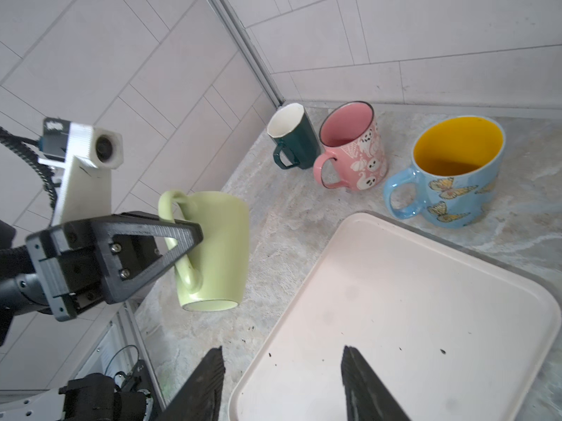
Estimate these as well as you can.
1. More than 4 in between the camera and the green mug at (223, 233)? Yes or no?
Yes
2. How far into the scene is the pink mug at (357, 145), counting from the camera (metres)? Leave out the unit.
0.358
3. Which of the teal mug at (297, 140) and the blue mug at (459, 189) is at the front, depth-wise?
blue mug
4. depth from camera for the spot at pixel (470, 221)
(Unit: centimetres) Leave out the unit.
31.2
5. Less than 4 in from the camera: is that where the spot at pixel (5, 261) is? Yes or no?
No
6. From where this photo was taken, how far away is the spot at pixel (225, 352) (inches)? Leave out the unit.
16.7
